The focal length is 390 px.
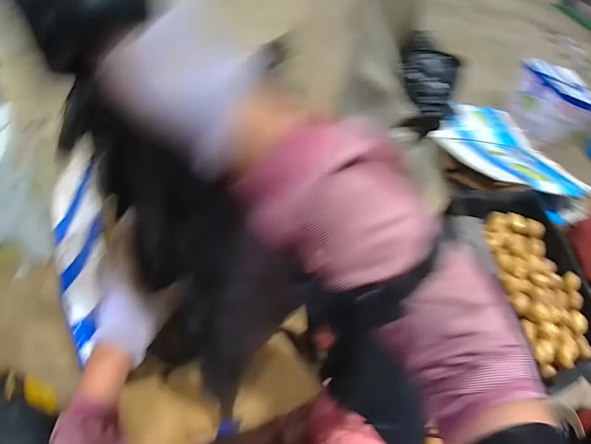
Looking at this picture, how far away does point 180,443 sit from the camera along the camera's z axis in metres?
0.397

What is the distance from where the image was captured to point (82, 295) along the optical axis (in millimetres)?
542

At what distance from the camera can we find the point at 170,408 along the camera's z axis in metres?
0.436

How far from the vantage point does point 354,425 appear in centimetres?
45.2

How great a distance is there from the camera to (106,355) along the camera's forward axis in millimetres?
358

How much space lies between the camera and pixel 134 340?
377mm

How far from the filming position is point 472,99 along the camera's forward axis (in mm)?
1784

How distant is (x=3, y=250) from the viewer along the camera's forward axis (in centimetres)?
82.6

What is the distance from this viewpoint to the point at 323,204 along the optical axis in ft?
0.681
